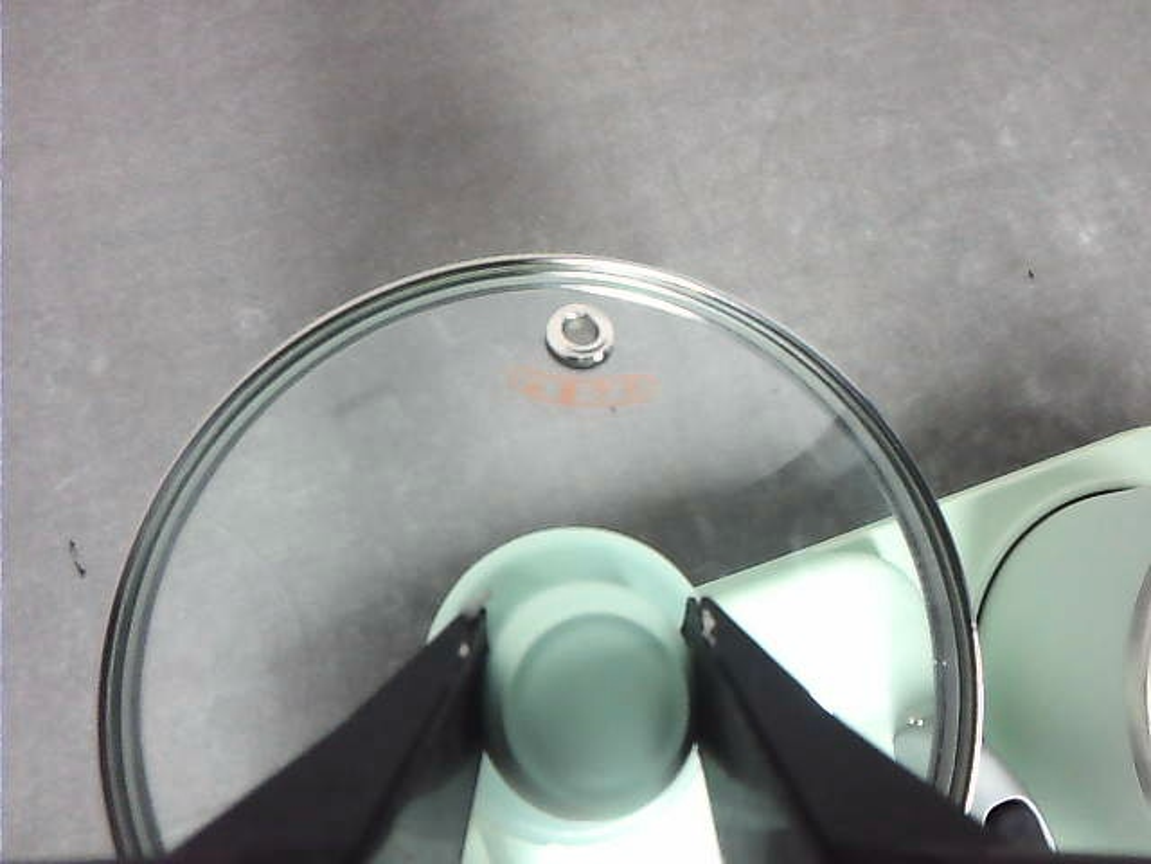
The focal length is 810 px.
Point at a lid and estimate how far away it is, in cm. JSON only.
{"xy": [477, 405], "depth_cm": 35.9}
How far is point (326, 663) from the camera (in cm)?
34.0
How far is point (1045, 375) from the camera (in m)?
0.40
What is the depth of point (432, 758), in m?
0.09
